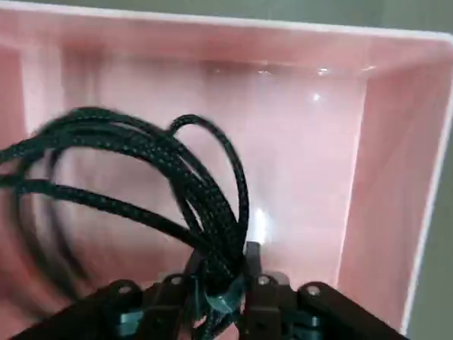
To bring the fingertips to the pink box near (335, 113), the gripper must move 85 millimetres to the right, 79 millimetres up and 111 millimetres forward.
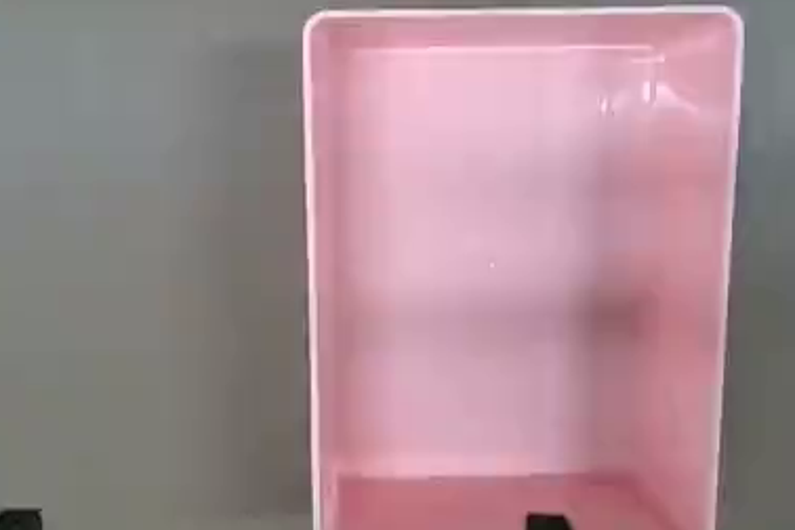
To bring the fingertips to the pink box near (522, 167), the gripper must move 130 millimetres to the right, 64 millimetres up and 409 millimetres forward.
